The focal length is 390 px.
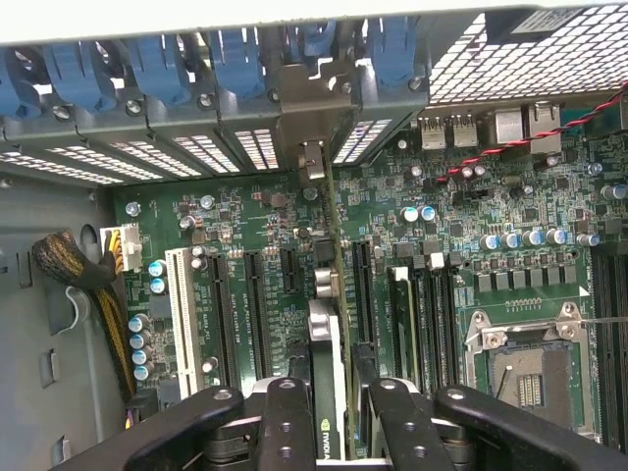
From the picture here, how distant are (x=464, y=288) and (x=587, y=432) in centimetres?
11.8

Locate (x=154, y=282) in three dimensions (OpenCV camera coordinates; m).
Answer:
(-0.087, 0.023, 0.212)

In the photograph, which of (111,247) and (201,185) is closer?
(111,247)

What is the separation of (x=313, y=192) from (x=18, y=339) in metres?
0.15

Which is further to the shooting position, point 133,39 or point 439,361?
point 439,361

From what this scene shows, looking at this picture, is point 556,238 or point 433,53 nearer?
point 433,53

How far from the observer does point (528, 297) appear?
0.751ft

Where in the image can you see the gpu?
(326, 344)

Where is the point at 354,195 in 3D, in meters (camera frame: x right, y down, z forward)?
(0.024, -0.026, 0.223)

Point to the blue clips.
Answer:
(235,58)

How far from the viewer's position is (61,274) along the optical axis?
150 millimetres

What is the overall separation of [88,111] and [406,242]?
0.551 feet

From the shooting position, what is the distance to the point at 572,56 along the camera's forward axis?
0.14m

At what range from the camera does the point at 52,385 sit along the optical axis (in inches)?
6.38

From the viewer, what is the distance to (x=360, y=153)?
186 millimetres

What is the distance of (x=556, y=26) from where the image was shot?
9.0cm

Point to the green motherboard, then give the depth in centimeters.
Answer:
(264, 225), 22.2 centimeters

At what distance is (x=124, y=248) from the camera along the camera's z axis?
0.20m

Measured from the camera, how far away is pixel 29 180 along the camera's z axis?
0.518ft

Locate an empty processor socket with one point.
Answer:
[526, 369]

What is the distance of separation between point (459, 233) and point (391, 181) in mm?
51
